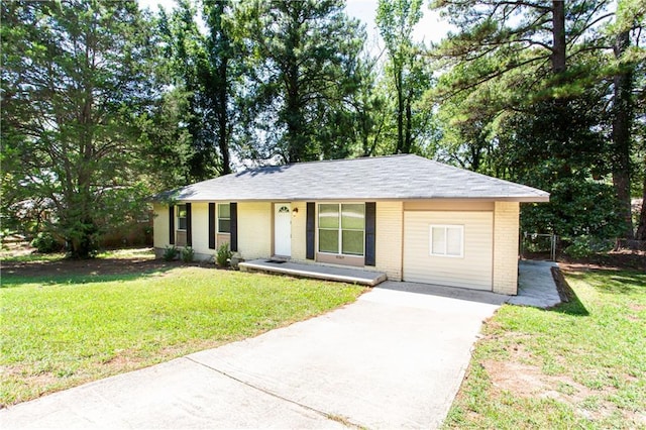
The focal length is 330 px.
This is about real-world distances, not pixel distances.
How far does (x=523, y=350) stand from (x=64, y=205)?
15755mm

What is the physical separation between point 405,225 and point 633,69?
35.3 feet

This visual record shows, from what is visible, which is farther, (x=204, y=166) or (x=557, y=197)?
(x=204, y=166)

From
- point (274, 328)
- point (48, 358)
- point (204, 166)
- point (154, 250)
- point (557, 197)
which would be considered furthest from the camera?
point (204, 166)

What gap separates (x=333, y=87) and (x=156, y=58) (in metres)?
9.93

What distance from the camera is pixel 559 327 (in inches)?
210

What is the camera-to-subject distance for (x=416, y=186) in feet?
28.9

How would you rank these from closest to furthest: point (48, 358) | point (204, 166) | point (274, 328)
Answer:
point (48, 358)
point (274, 328)
point (204, 166)

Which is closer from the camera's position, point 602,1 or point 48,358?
point 48,358

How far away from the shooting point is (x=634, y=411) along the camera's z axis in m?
3.10

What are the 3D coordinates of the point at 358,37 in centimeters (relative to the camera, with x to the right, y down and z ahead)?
(221, -1091, 2033)

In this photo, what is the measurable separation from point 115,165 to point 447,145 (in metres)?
24.4

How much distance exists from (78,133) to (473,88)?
17.1m

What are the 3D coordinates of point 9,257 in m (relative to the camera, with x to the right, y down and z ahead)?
(-14.54, 1.99, 15.31)

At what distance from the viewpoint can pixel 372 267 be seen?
31.1 ft

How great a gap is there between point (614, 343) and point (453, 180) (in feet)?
15.9

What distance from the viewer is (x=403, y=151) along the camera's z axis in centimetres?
2483

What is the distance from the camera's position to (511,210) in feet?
24.9

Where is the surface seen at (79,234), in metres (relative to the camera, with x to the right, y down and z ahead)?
(-9.34, 0.75, 12.64)

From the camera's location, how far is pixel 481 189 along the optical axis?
7.75 metres

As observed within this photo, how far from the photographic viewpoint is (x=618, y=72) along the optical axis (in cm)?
1126

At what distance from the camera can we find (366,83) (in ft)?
69.3

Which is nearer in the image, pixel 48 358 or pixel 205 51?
pixel 48 358
